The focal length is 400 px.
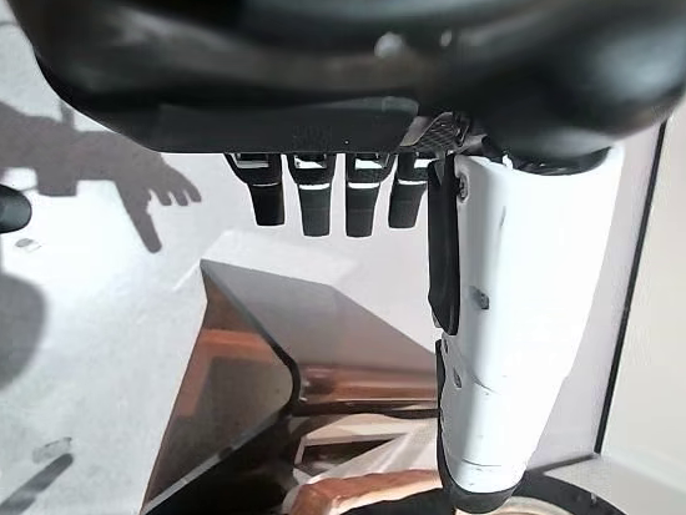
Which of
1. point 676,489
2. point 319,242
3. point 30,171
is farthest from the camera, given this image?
point 676,489

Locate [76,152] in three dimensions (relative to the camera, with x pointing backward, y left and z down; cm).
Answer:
(-54.0, 35.5, -13.9)

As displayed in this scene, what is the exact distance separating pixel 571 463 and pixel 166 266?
1.353 meters

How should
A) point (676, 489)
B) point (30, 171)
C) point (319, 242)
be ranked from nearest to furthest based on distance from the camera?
1. point (30, 171)
2. point (319, 242)
3. point (676, 489)

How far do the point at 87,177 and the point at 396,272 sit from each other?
0.599 metres

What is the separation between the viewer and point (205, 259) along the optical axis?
65.0 cm

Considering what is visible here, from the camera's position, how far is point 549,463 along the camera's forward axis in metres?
1.370

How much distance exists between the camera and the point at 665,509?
1.043 metres

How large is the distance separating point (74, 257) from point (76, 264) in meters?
0.011

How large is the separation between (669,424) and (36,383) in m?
1.856

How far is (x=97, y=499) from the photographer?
1.963ft

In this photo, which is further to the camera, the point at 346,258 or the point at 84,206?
the point at 346,258

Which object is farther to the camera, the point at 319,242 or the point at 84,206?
the point at 319,242

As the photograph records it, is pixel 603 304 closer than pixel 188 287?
No

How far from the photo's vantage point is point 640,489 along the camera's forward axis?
1144 millimetres

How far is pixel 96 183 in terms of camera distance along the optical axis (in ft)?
1.826

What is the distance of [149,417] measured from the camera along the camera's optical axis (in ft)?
2.065

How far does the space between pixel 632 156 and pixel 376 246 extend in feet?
4.022

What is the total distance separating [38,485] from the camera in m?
0.555

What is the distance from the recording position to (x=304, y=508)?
1.145 feet

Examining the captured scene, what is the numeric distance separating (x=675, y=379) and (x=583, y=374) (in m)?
0.298

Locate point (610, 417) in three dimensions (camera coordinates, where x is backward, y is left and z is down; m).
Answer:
(-1.579, -1.047, 0.625)

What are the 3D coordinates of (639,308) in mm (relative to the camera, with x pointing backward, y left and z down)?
(-1534, -1124, 195)
